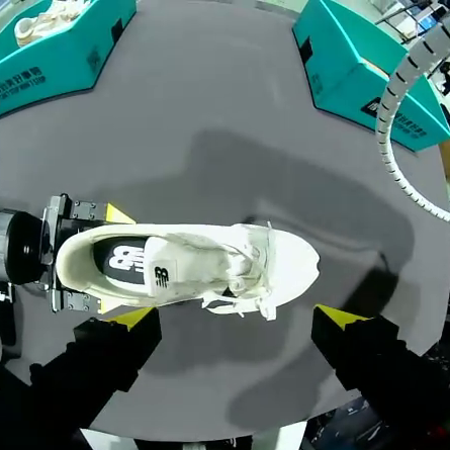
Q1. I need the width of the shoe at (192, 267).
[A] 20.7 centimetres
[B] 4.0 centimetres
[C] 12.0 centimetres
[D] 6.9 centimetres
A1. [D]

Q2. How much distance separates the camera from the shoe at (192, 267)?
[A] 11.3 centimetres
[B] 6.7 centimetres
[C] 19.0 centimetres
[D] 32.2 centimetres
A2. [C]

